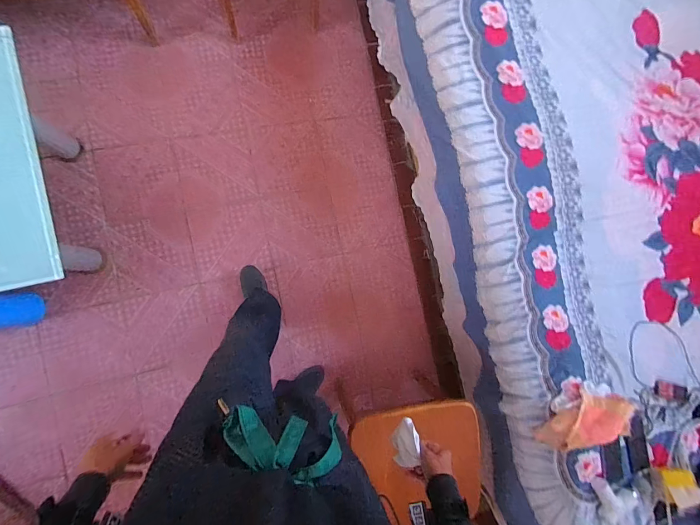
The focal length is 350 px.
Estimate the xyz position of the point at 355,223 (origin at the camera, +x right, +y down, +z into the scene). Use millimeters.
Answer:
(23, -174, 1540)

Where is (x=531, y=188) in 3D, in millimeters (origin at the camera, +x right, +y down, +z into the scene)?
(602, -245, 1156)

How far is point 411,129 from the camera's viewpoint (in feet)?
4.578

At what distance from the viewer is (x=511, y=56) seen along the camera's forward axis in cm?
115.0

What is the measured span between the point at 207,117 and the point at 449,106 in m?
1.001

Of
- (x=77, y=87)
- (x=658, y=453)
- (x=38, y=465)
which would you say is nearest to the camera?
(x=658, y=453)

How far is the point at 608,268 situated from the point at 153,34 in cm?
185.7

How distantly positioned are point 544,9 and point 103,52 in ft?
5.446

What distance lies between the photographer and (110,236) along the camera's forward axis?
134.7 cm

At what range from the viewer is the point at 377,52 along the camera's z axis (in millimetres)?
1539

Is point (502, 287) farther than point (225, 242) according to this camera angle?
No

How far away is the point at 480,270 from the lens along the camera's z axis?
3.824ft

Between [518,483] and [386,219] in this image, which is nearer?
[518,483]

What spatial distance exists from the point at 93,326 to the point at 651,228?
2075 millimetres

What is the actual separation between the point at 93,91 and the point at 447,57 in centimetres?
135.7

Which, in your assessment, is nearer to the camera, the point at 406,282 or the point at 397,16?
the point at 397,16

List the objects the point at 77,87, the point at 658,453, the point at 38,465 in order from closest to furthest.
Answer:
the point at 658,453 < the point at 38,465 < the point at 77,87

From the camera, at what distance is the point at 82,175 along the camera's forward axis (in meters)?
1.347

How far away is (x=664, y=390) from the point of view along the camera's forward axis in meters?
1.143

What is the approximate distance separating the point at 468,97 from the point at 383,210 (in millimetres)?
579

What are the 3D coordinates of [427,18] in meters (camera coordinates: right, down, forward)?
(0.260, -0.817, 1.167)

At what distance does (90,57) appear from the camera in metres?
1.388

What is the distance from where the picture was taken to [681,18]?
51.00 inches
